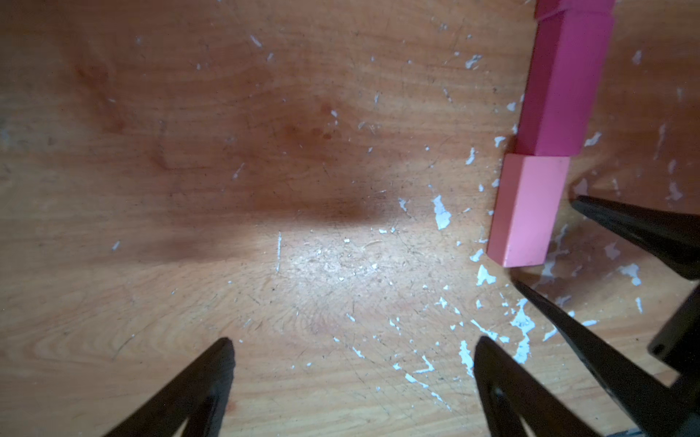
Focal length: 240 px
the point at (523, 181) camera depth (cm): 13.0
camera-to-point at (218, 46) distance (cm): 10.1
distance from camera to the point at (366, 171) (cm): 12.6
